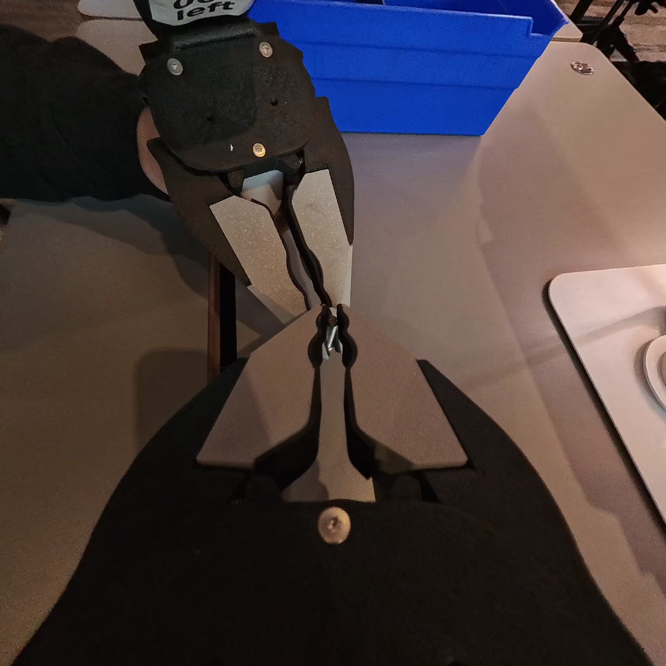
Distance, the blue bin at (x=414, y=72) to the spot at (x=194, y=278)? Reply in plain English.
I'd say 27.6 centimeters.
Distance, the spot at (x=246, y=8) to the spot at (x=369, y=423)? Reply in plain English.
I'd say 16.7 centimeters.
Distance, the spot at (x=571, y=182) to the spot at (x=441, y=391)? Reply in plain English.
I'd say 38.2 centimeters.
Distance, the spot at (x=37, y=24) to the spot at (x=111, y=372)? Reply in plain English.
I'd say 271.4 centimeters.
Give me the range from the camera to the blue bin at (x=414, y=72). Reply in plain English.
The camera is 26.1 centimeters from the blue bin at (x=414, y=72).
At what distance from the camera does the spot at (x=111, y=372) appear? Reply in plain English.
It's roughly 19.1 centimeters from the lens.
